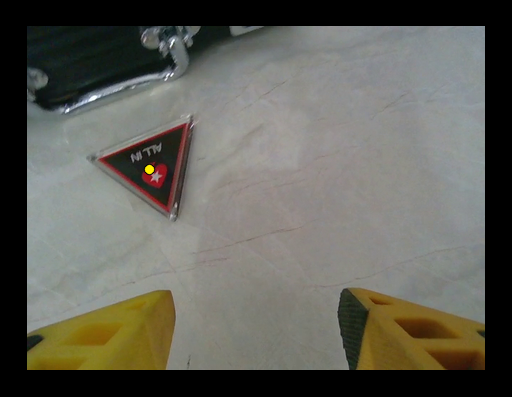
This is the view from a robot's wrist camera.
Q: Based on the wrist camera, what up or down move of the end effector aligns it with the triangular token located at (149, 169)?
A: 0.015 metres up
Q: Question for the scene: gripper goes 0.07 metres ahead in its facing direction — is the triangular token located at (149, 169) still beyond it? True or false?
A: True
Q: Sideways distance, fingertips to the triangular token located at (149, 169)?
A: 0.063 metres left
